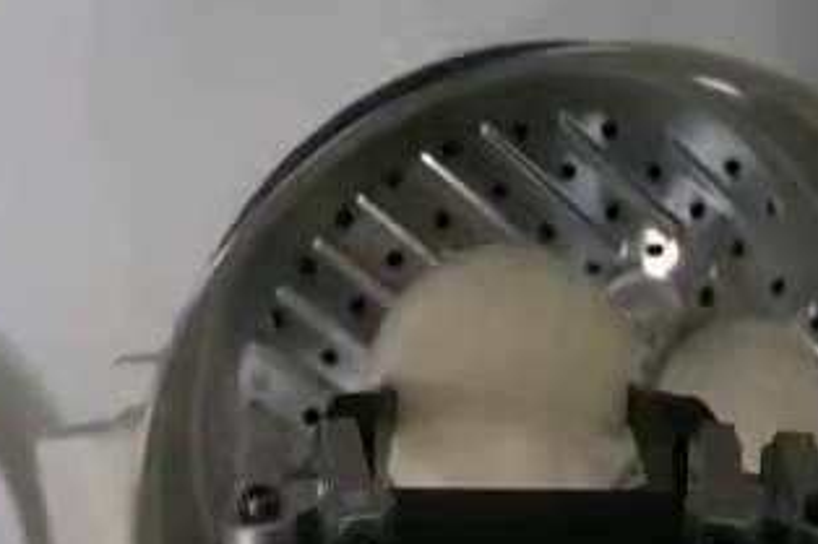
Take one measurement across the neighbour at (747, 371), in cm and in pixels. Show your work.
True size ≈ 5.4 cm
Edges: (701, 325), (806, 430)
Apparent size = √((806 - 701)² + (430 - 325)²) = 148 px
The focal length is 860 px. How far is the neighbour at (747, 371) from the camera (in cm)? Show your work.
Distance = focal length · true size / apparent size = 860 · 5.4 / 148 = 31.4 cm
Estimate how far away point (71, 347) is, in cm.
45.3
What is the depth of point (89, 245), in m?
0.45
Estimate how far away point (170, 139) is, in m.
0.45
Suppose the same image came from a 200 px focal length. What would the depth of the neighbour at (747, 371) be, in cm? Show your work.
Distance = focal length · true size / apparent size = 200 · 5.4 / 148 = 7.3 cm
